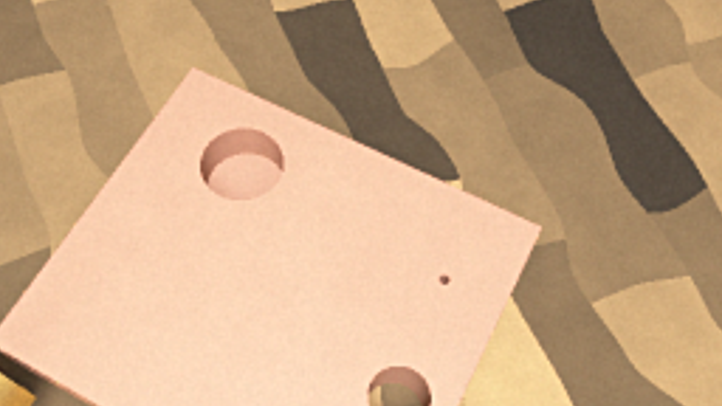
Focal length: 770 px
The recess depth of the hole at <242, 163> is 0.025 m.
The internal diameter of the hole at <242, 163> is 0.043 m.
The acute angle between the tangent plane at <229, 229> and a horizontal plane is 0°.
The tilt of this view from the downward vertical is 28°.
